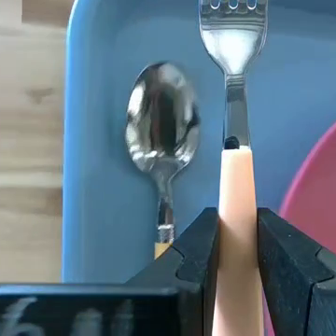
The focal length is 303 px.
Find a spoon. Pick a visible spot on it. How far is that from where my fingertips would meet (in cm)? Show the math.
Where the fingertips would meet: pixel (239, 223), depth: about 11.0 cm
Spoon: pixel (160, 103), depth: about 16.3 cm
Forward = object depth - fingertip depth = 16.3 - 11.0 = 5.3 cm
Right of the fingertips: about -3.8 cm
Down from the fingertips: about -5.5 cm
Total distance = sqrt(forward^2 + right^2 + down^2) = sqrt(5.3^2 + (-3.8)^2 + (-5.5)^2) = 8.5 cm
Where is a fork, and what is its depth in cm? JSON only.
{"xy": [232, 37], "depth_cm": 10.1}
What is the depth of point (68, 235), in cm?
15.7
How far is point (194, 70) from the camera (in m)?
0.19
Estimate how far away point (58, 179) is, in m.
0.17
